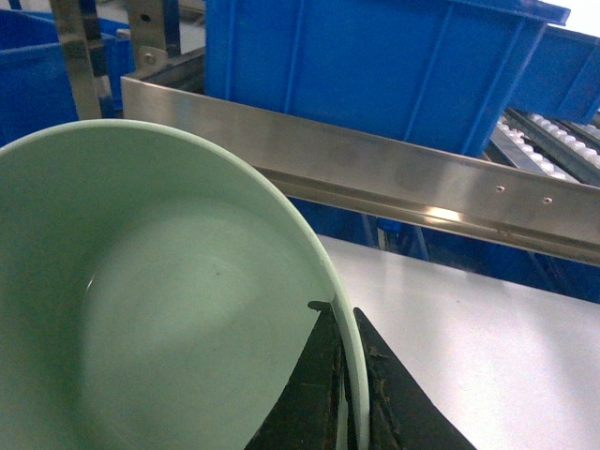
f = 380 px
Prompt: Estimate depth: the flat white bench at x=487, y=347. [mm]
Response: ~469 millimetres

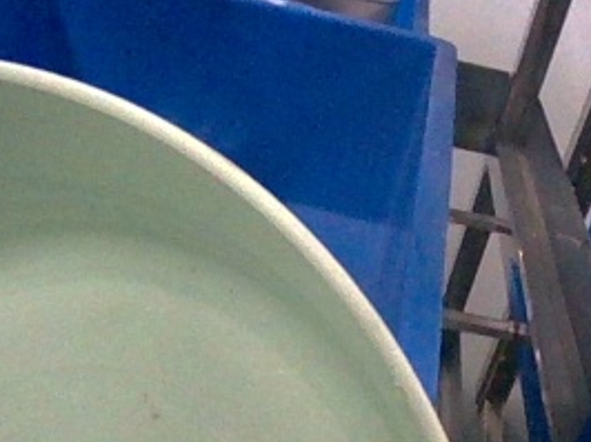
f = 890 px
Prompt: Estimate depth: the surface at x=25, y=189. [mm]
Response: ~104 millimetres

